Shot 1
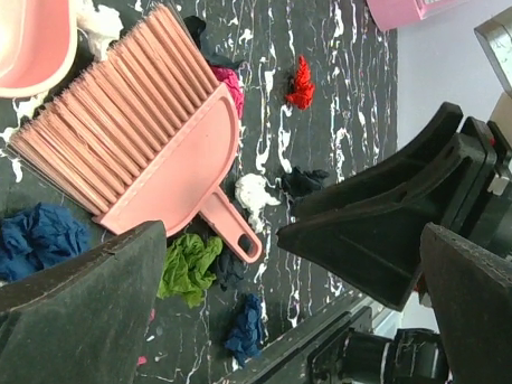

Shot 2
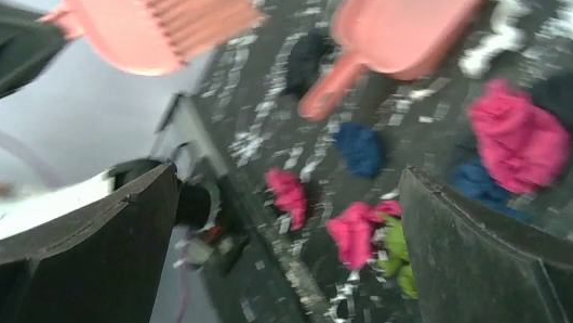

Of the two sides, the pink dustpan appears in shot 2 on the right.
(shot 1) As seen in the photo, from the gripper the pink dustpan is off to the left.
